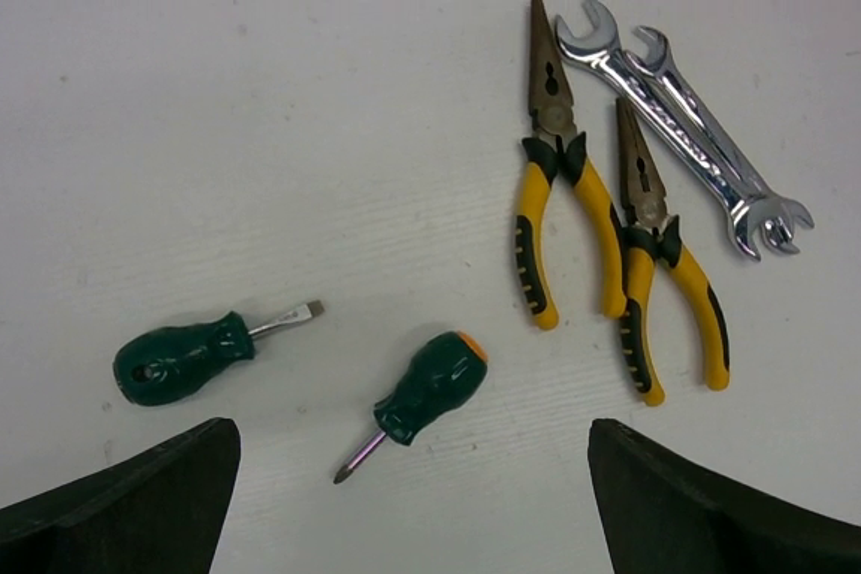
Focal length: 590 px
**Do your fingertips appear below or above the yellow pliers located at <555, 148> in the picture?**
Below.

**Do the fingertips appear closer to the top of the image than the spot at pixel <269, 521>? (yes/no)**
Yes.

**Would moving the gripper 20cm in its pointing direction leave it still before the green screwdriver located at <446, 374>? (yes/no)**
No.

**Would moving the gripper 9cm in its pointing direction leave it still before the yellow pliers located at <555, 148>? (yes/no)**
Yes.

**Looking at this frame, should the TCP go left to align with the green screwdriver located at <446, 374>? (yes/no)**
No.

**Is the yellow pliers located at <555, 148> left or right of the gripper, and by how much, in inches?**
2.6in right.

